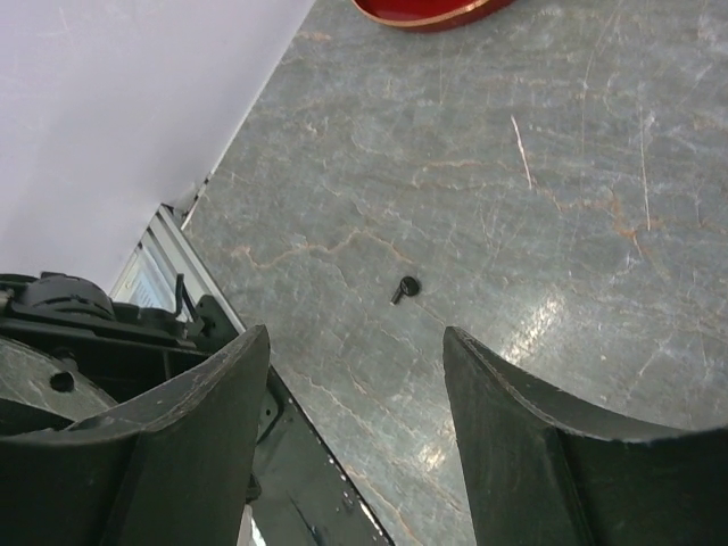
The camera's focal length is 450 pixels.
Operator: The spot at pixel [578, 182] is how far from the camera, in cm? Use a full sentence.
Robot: The spot at pixel [578, 182] is at a depth of 33.1cm.
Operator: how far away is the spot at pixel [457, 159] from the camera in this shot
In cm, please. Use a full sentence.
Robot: The z-distance from the camera to the spot at pixel [457, 159] is 39.6cm.
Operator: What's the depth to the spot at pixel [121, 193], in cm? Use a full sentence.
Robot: The z-distance from the camera to the spot at pixel [121, 193] is 64.2cm.
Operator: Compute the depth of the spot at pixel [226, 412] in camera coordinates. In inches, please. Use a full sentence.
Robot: The spot at pixel [226, 412] sits 4.0in from the camera.
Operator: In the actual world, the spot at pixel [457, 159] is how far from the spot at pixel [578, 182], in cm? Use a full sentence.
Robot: Measured in 3D, the distance from the spot at pixel [457, 159] to the spot at pixel [578, 182] is 10.6cm.
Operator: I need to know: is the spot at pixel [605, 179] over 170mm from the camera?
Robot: Yep.
